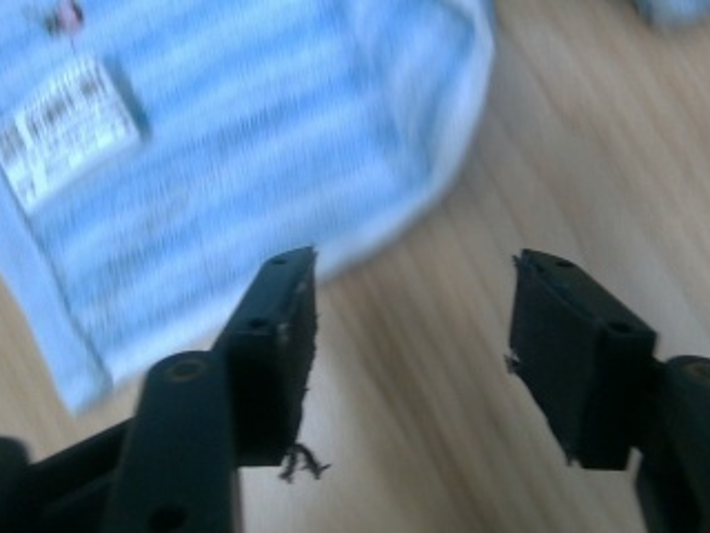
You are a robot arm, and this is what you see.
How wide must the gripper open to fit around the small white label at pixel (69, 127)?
I'd say 2.8 cm.
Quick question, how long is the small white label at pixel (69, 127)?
I'd put the small white label at pixel (69, 127) at 4.1 cm.
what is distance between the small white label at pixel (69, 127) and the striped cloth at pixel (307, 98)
Just about 7.0 cm.
